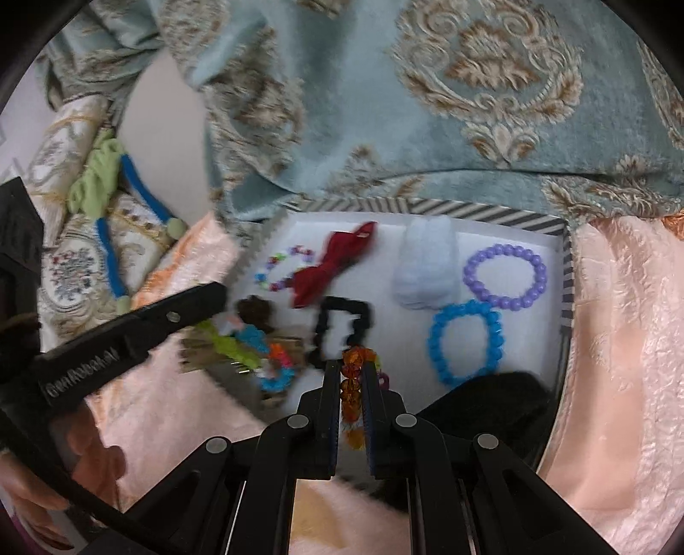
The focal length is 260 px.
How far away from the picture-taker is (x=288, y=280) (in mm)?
282

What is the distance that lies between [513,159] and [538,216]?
0.091 metres

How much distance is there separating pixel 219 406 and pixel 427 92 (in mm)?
392

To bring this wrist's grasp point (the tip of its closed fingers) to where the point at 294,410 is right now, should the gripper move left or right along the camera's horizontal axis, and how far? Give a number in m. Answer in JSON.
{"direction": "left", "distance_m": 0.041}

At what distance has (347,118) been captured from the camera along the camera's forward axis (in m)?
0.263

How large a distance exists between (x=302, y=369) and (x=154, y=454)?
239 mm

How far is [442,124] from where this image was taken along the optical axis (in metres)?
0.217

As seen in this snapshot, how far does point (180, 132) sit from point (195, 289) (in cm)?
54.0

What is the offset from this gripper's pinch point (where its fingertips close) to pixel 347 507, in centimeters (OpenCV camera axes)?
(0.1, 10.2, 1.0)

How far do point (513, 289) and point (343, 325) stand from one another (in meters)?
0.144

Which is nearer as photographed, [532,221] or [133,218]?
[532,221]

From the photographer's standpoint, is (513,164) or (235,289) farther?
(235,289)

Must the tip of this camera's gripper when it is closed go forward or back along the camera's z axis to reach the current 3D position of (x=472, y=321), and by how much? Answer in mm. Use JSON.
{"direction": "forward", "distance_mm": 49}

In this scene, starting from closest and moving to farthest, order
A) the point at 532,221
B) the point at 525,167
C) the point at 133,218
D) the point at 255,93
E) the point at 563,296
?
the point at 563,296
the point at 532,221
the point at 525,167
the point at 255,93
the point at 133,218

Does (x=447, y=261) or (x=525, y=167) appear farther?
(x=525, y=167)

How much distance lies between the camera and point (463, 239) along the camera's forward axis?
21.7 centimetres

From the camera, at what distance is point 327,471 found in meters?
0.064

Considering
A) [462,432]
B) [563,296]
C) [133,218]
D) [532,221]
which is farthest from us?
[133,218]

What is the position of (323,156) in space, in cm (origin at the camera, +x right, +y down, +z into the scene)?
(-2.8, -20.0, 31.6)

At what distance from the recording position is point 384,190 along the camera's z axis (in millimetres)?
278

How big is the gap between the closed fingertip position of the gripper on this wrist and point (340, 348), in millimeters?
85

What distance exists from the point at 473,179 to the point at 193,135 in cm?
53.9

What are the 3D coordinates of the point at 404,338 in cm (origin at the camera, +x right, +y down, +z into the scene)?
(4.5, 2.7, 19.6)

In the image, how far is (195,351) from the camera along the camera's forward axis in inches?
8.21

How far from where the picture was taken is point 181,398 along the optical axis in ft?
0.846

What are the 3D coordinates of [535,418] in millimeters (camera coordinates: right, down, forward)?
(90, 55, 92)

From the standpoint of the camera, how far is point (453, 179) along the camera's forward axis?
0.241m
